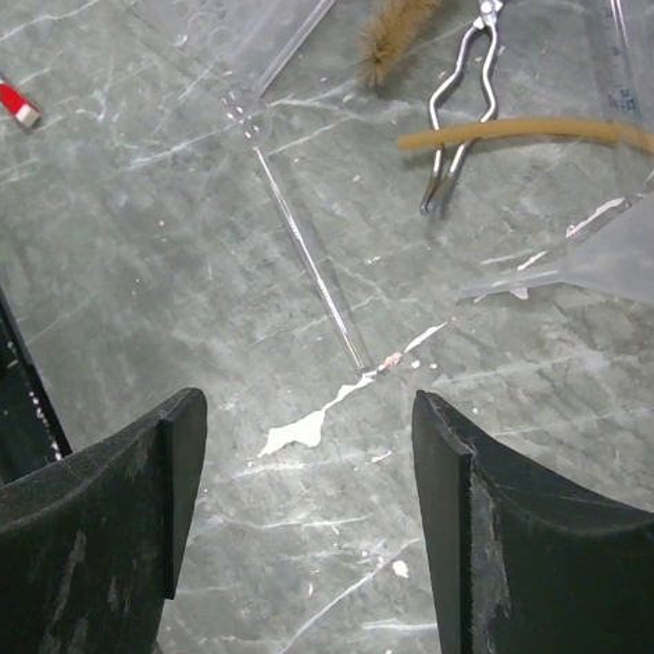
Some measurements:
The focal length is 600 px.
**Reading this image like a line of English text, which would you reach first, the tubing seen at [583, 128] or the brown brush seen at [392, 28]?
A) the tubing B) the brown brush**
B) the brown brush

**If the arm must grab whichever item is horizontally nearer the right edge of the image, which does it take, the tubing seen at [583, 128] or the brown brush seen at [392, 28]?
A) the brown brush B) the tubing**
B) the tubing

